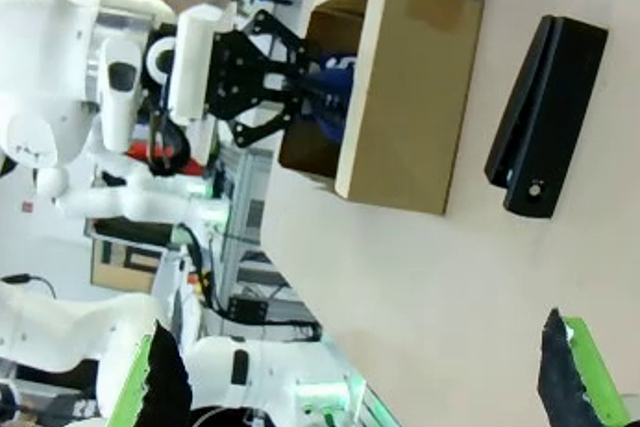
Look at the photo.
[request] With the black stapler as reference, answer right or left: where is the box @ (x=409, y=30) in the image? Format: JSON
[reply] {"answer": "left"}
[request] Within the camera frame, is the black stapler situated up or down from the box @ (x=409, y=30)? Format: JSON
[reply] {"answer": "down"}
